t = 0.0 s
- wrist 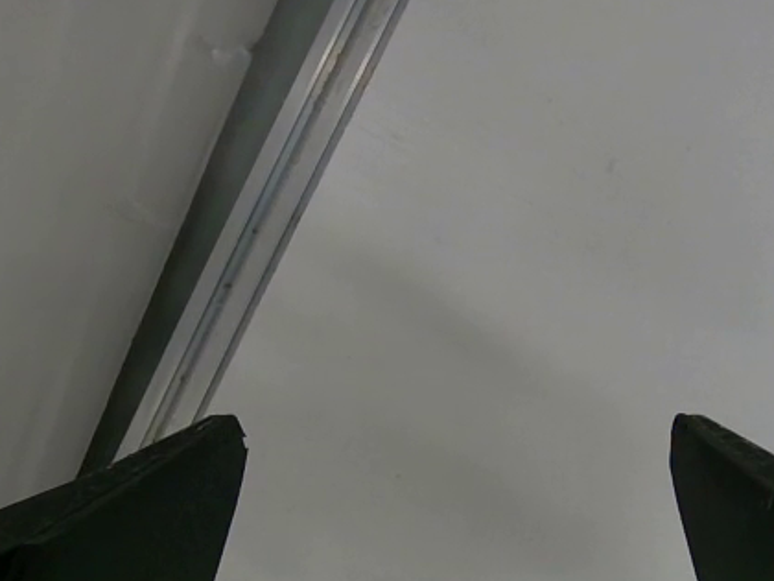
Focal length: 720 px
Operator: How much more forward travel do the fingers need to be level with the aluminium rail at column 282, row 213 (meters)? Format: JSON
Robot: {"answer_m": 0.170}
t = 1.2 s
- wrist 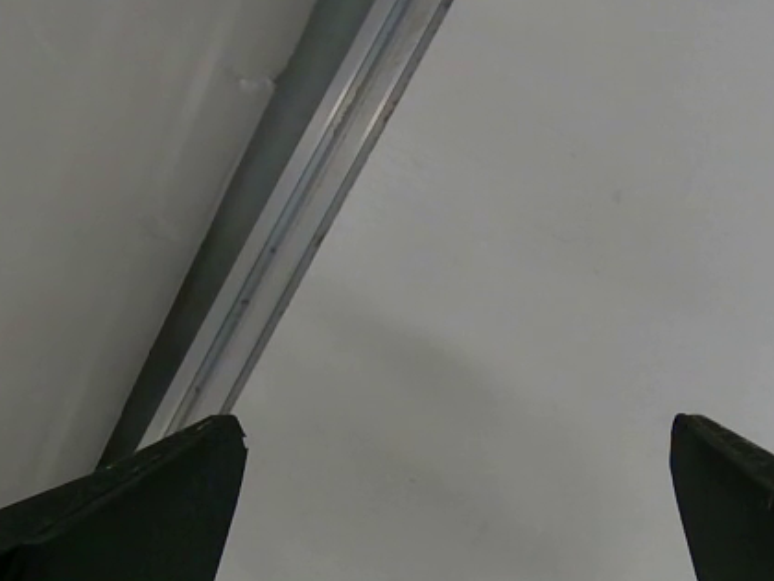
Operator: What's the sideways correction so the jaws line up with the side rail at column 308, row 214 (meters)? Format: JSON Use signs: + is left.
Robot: {"left_m": 0.071}
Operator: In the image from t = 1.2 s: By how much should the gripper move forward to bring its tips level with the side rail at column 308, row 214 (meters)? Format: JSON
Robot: {"answer_m": 0.174}
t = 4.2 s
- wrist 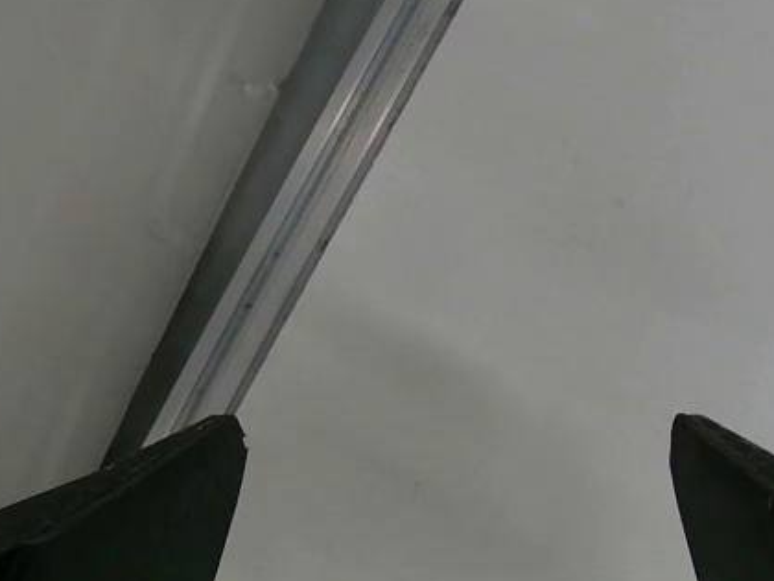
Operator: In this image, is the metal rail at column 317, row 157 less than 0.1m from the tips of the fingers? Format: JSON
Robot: {"answer": false}
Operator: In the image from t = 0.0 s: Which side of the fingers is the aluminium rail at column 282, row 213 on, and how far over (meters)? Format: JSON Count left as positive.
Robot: {"left_m": 0.081}
